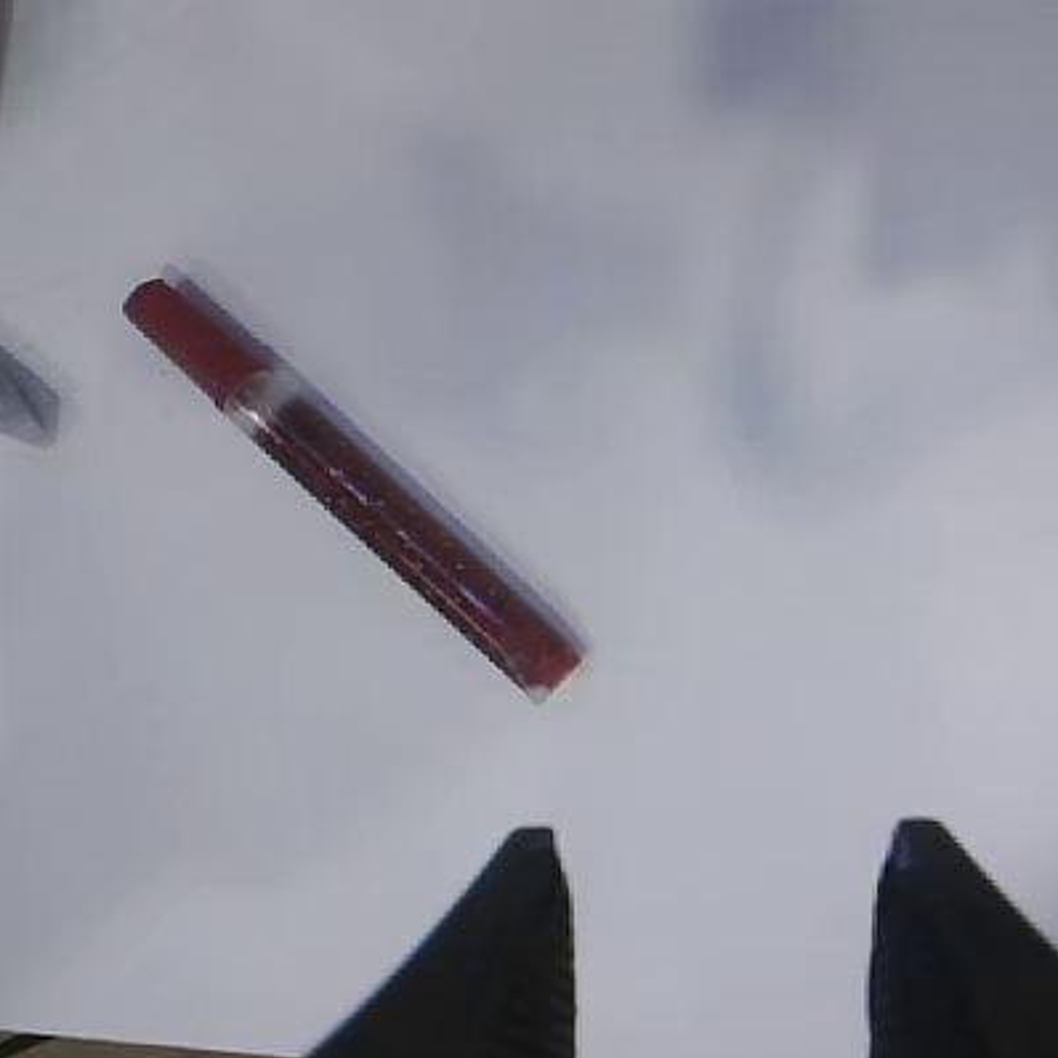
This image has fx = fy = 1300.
I'm wondering whether the red glue pen is less wide than 4.4 cm.
Answer:
Yes.
In the real world, how long is the red glue pen? [centimetres]
Answer:
Physically, the red glue pen is about 13.1 cm in length.
Tell me the distance from the camera to the red glue pen. [centimetres]
Answer:
Relative to the camera, the red glue pen sits at a depth of 29.2 cm.
